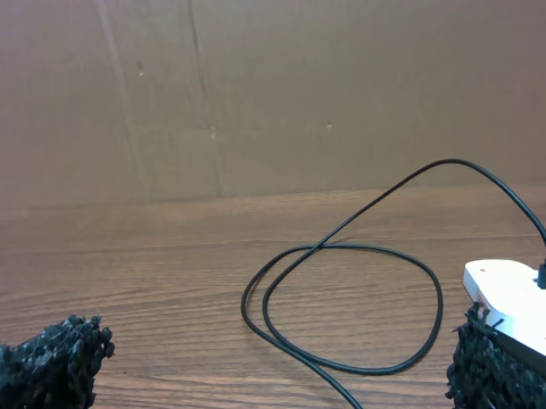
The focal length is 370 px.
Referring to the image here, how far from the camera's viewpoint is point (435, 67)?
1.753 feet

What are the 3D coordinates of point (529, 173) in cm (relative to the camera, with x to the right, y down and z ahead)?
(41.4, -5.1, 58.2)

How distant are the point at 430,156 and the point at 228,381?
46.5 centimetres

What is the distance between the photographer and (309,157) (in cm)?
61.8

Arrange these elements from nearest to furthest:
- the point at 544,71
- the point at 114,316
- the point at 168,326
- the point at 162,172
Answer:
the point at 168,326, the point at 114,316, the point at 544,71, the point at 162,172

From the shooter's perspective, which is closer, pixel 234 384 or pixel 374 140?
pixel 234 384

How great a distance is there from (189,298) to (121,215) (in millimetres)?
304

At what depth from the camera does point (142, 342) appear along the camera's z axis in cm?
36.5

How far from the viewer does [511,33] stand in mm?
503

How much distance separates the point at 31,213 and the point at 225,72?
1.559 feet

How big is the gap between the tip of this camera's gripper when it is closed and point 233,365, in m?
0.257

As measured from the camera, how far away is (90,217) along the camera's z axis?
66.0 centimetres

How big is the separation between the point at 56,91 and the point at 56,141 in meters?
0.090

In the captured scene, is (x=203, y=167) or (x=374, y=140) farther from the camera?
(x=203, y=167)

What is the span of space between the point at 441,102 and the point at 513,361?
0.557m

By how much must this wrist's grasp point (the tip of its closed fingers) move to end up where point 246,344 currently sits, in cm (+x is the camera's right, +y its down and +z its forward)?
(-2.7, 9.7, 25.1)

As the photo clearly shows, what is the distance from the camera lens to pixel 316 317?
367 mm

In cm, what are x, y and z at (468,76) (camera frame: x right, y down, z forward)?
(28.8, -18.9, 53.4)

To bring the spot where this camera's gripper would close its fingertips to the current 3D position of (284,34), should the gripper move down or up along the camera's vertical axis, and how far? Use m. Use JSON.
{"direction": "up", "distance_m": 0.286}

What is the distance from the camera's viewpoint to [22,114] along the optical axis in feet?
2.138

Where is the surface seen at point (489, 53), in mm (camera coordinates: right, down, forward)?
(311, -216, 518)

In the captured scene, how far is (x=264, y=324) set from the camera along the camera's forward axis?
366mm

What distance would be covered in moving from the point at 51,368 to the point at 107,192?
675 mm

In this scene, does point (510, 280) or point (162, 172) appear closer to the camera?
point (510, 280)

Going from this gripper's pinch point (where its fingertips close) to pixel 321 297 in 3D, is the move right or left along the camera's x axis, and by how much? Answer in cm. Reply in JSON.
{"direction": "right", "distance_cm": 5.0}

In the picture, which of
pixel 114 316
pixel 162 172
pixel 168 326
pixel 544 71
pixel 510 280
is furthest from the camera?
pixel 162 172

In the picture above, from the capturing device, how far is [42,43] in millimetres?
598
